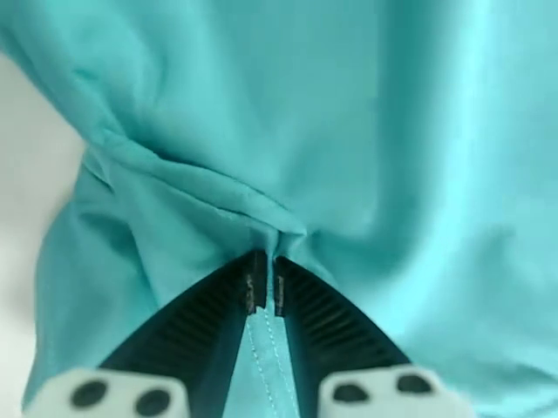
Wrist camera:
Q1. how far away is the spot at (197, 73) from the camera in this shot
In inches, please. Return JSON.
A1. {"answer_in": 4.2}

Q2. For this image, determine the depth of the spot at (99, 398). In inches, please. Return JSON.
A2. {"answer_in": 2.7}

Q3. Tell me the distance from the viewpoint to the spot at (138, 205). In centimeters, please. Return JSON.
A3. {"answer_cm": 11.9}

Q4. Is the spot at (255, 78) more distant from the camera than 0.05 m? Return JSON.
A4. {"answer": true}

